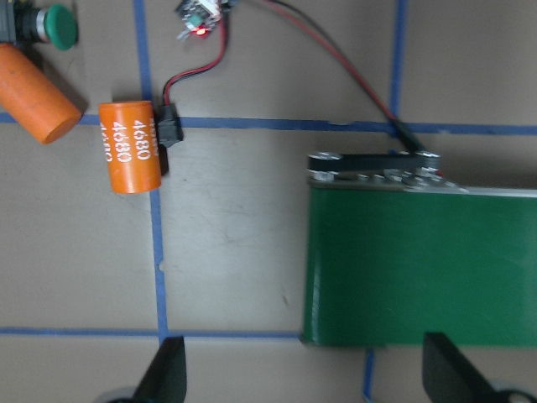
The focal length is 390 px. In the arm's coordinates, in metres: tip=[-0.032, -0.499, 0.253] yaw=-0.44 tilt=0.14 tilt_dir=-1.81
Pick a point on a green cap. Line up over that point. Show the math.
Green cap: pixel (60, 24)
Spot straight below the gripper: (277, 198)
Gap right in the image ~ -0.185 m
Gap up in the image ~ 0.166 m
Image right, in the arm's axes = (cos(yaw), sin(yaw)) = (cos(-0.44), sin(-0.44)) = (0.905, -0.426)
Image up, in the arm's axes = (-sin(yaw), cos(yaw)) = (0.426, 0.905)
Move = gap right * image right + gap up * image up = -0.185 * (0.905, -0.426) + 0.166 * (0.426, 0.905) = (-0.097, 0.229) m
Goal = tip + move = (-0.032, -0.499) + (-0.097, 0.229) = (-0.129, -0.270) m
Length of the move = sqrt((-0.097)**2 + 0.229**2) = 0.249 m
Already lined up (within 0.02 m)? 0.249 >= 0.02, so no
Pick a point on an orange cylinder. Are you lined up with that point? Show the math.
Orange cylinder: pixel (36, 104)
Spot straight below the gripper: (277, 198)
Gap right in the image ~ -0.209 m
Gap up in the image ~ 0.099 m
Image right, in the arm's axes = (cos(yaw), sin(yaw)) = (cos(-0.44), sin(-0.44)) = (0.905, -0.426)
Image up, in the arm's axes = (-sin(yaw), cos(yaw)) = (0.426, 0.905)
Move = gap right * image right + gap up * image up = -0.209 * (0.905, -0.426) + 0.099 * (0.426, 0.905) = (-0.147, 0.179) m
Goal = tip + move = (-0.032, -0.499) + (-0.147, 0.179) = (-0.179, -0.320) m
Length of the move = sqrt((-0.147)**2 + 0.179**2) = 0.232 m
Lined up (within 0.02 m)? 0.232 >= 0.02, so no
